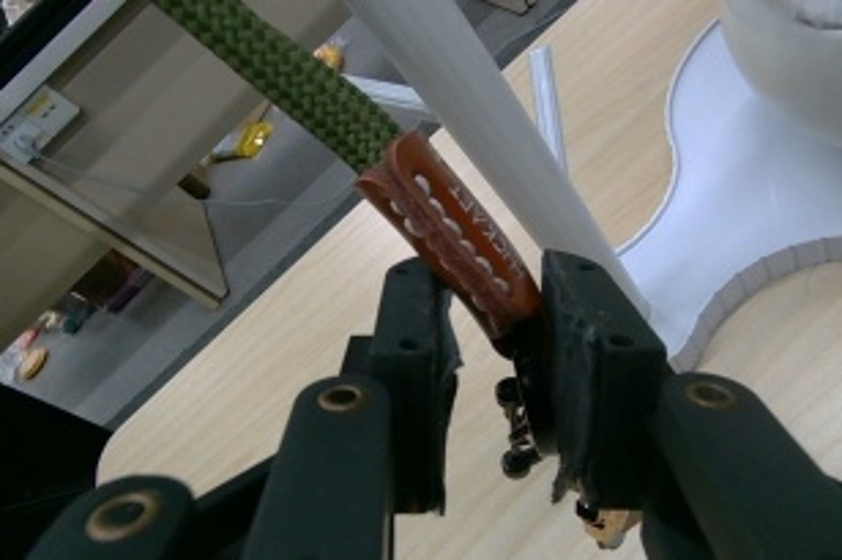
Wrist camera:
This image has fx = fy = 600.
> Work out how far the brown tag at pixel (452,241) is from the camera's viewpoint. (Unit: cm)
It's roughly 9.1 cm from the lens.
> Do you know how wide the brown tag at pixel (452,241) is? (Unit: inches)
0.5 in, roughly.
